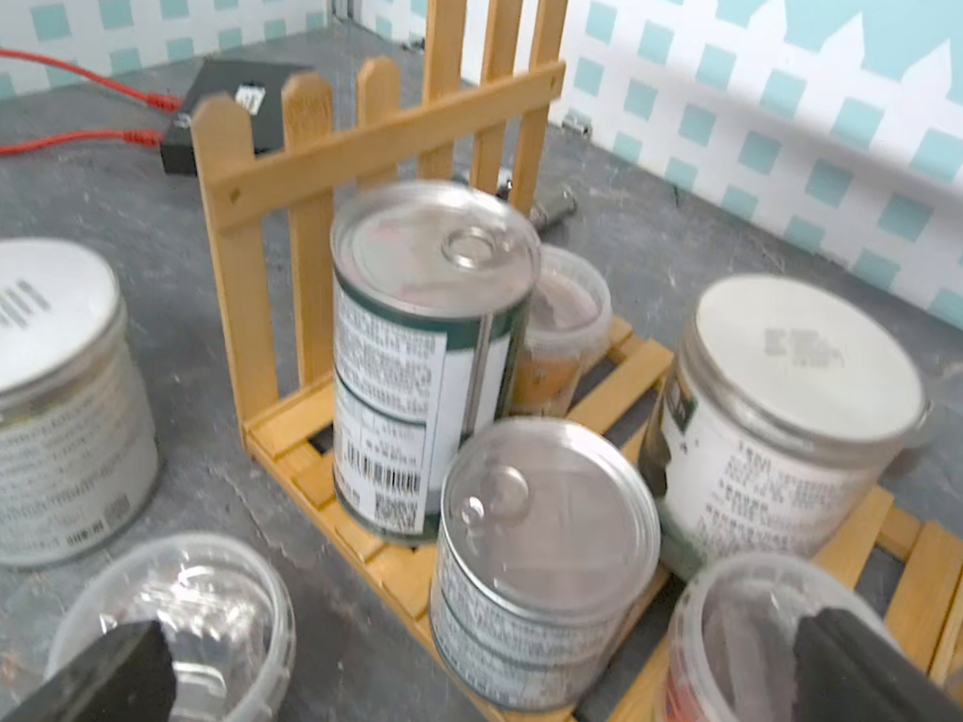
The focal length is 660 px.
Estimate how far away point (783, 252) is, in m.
0.533
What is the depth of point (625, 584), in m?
0.215
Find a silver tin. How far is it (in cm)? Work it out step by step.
Location: (431, 249)
Endpoints: (436, 182), (436, 533)
Apparent size = 533 - 182 = 351 px
Physical size ≈ 13.4 cm
Distance = focal length · physical size / apparent size = 660 · 13.4 / 351 = 25.2 cm
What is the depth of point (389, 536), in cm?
28.0
